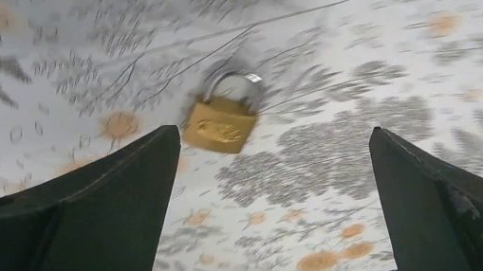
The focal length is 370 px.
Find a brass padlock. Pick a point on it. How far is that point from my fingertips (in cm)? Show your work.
Where the fingertips would meet: at (274, 135), depth ~ 14.9 cm
Brass padlock: at (221, 122), depth ~ 20.5 cm
Forward = object depth - fingertip depth = 20.5 - 14.9 = 5.6 cm
Right of the fingertips ~ -3.0 cm
Down from the fingertips ~ 0.0 cm
Distance = sqrt(forward**2 + right**2 + down**2) = sqrt(5.6**2 + (-3.0)**2 + 0.0**2) = 6.4 cm
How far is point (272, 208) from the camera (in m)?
0.285
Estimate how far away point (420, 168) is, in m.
0.099
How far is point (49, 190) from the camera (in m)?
0.082
